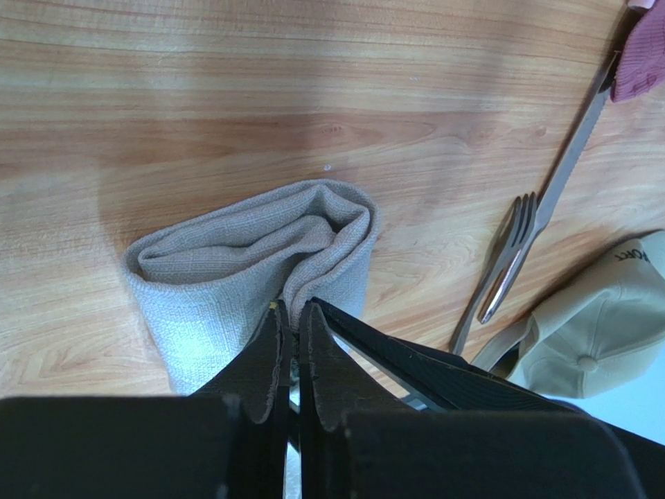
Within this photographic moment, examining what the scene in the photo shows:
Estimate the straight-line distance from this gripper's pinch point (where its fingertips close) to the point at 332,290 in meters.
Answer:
0.02

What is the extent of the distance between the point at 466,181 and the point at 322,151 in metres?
0.10

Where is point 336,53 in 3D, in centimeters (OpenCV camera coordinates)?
(0.1, -6.2, 14.3)

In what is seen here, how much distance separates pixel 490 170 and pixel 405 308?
0.333 feet

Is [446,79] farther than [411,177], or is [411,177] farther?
[411,177]

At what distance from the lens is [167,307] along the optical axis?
0.473 feet

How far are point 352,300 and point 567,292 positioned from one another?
322mm

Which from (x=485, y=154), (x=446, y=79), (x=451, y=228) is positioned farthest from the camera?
(x=451, y=228)

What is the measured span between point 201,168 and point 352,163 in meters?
0.06

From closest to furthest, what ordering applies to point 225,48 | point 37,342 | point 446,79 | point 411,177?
point 225,48 → point 37,342 → point 446,79 → point 411,177

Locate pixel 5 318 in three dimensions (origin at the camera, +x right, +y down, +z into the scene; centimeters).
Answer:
(-10.6, 2.2, 13.7)

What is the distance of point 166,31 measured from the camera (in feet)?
0.36

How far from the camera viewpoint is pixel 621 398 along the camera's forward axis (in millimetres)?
634

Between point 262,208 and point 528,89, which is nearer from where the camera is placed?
point 262,208

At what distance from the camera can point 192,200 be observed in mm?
149

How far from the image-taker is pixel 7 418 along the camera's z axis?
3.0cm

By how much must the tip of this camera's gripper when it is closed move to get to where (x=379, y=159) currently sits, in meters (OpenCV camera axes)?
(0.031, -0.057, 0.038)

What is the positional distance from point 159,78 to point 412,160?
0.12 metres

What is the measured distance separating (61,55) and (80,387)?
13.3cm

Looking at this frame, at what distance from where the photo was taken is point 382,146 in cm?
18.2

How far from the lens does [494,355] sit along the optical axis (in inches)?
17.34

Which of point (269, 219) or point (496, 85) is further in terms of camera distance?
point (496, 85)

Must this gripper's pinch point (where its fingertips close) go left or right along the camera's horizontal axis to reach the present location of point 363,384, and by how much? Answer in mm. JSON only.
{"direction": "right", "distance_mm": 18}

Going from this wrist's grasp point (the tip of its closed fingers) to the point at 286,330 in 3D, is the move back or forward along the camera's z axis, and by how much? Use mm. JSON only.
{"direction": "back", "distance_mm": 34}

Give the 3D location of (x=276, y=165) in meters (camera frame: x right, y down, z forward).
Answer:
(-0.020, -0.030, 0.159)

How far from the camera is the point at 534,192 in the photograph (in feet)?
0.93

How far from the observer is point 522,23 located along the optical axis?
181 mm
